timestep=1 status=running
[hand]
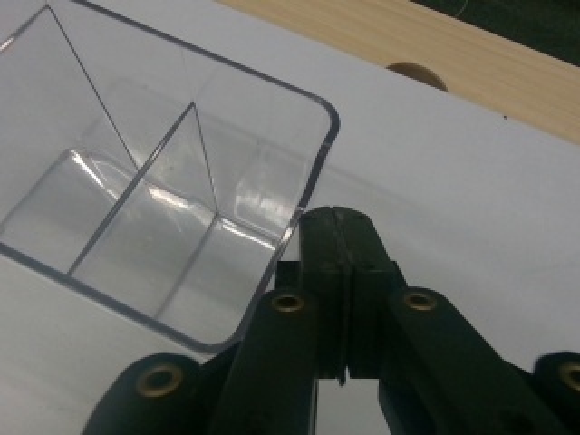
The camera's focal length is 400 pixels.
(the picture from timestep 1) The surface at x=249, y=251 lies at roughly 18.4 centimeters from the camera.
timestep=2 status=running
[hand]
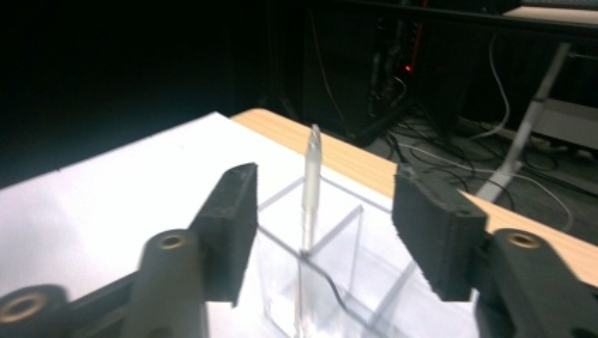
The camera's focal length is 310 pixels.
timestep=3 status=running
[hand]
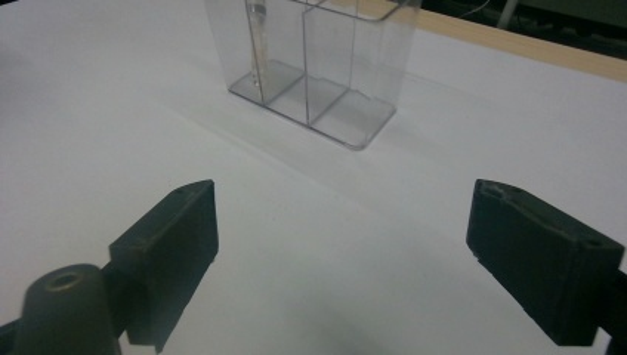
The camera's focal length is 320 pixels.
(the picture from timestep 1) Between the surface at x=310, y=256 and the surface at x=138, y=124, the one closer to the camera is the surface at x=310, y=256.
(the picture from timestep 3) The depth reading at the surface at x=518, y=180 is 19.6 centimeters.
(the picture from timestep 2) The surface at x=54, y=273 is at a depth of 26.4 centimeters.
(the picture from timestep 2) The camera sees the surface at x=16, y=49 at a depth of 79.2 centimeters.
